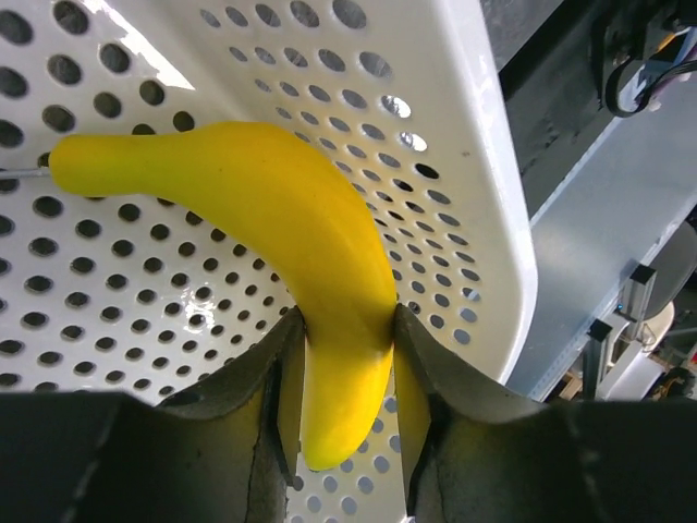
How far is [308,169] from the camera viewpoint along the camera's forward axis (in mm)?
116

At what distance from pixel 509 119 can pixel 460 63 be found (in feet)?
0.631

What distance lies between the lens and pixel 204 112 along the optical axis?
128mm

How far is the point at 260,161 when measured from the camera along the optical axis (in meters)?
0.112

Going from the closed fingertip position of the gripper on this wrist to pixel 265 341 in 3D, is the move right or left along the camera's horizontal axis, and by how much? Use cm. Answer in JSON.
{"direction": "left", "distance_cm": 2.1}

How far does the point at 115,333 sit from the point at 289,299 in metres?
0.070

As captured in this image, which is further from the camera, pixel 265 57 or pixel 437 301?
pixel 437 301

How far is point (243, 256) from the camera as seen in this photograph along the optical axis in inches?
6.49

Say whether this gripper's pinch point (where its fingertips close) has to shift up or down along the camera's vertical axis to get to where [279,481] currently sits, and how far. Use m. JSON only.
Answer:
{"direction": "down", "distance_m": 0.023}

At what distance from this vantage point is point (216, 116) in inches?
5.14

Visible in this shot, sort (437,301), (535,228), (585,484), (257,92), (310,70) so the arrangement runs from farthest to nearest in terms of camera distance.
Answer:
(535,228) → (437,301) → (257,92) → (310,70) → (585,484)

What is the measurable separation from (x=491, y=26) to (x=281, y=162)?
149 millimetres

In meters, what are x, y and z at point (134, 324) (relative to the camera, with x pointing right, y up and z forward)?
(-0.078, -0.022, 0.151)

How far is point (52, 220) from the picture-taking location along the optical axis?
4.62 inches

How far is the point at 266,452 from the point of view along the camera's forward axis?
0.070 meters

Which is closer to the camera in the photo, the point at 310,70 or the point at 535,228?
the point at 310,70

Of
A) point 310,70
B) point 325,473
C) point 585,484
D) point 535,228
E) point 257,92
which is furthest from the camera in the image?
point 535,228

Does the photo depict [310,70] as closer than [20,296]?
Yes

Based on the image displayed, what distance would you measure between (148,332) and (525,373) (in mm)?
482

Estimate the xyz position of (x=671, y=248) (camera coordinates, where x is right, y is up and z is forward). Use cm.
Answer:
(81.9, 3.7, 109.2)

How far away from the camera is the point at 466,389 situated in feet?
0.257

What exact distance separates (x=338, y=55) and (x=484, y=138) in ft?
0.110

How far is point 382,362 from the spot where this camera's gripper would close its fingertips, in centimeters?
1.9

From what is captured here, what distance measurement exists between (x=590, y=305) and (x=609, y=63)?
38.8 centimetres

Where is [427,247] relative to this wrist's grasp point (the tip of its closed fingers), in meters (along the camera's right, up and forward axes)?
(0.027, 0.024, 0.000)

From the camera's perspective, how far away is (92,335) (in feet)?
0.460

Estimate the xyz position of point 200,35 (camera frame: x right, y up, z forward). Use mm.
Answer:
(-38, 56, 104)
